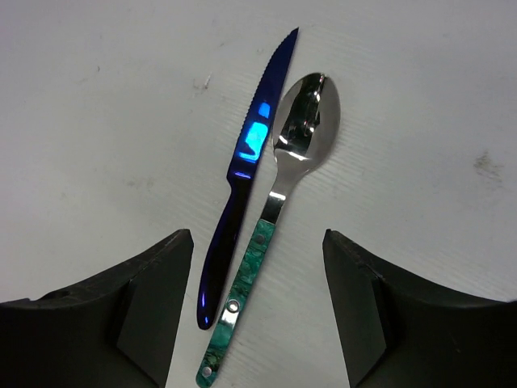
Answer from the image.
| gripper lateral delta to the dark blue knife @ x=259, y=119 (millimeters; use signs: + is right) | 2 |
| closer to TCP (the teal handle/the silver spoon) | teal handle |
